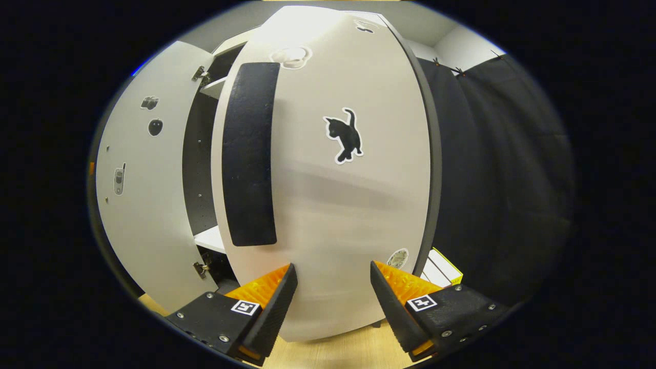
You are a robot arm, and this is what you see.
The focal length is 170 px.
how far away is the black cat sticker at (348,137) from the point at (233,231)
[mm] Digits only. 140
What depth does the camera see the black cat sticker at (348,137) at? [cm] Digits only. 14.6
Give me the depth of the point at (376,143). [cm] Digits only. 15.3
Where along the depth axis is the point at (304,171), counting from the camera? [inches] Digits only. 5.5
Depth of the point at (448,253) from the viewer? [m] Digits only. 0.591
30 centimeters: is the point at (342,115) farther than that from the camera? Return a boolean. False
